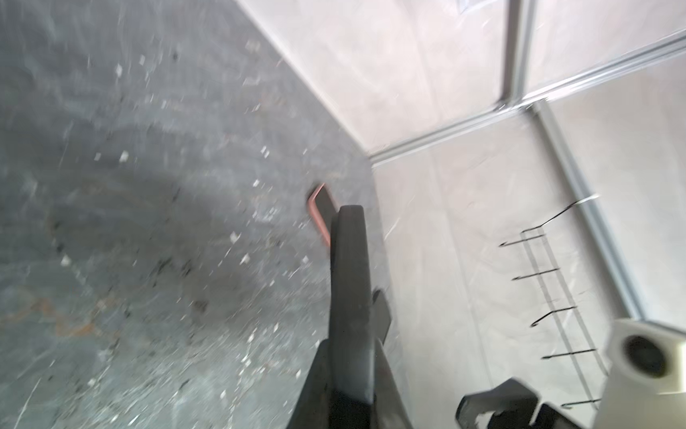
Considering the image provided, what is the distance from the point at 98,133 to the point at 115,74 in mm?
54

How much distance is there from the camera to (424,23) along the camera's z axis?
49.1 centimetres

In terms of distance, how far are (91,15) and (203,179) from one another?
0.455ft

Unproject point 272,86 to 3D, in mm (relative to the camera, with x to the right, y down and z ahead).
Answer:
(-110, -188, 421)

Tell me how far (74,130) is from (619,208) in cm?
87.7

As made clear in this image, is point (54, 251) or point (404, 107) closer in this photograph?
point (54, 251)

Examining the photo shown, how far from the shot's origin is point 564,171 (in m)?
0.63

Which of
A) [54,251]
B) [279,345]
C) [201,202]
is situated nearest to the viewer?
[54,251]

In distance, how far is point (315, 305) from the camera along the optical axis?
38.1cm

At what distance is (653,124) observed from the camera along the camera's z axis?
22.64 inches

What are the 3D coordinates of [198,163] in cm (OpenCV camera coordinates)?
(-14.0, -4.7, 26.5)

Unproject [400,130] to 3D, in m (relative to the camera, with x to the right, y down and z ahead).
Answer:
(0.169, -0.233, 0.783)

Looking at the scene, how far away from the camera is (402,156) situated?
85.3 cm

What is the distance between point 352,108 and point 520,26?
0.37m

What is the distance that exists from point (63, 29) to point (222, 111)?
0.13 m

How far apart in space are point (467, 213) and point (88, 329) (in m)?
0.75

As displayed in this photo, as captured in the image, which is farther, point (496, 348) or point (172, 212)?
point (496, 348)

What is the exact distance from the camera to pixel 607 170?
0.59 metres

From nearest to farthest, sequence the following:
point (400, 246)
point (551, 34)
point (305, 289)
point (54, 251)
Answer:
point (54, 251) → point (305, 289) → point (551, 34) → point (400, 246)

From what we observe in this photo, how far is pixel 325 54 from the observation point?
525 mm

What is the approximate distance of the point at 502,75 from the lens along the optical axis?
63.3cm

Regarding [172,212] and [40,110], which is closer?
[40,110]

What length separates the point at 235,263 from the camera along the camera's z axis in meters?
0.28
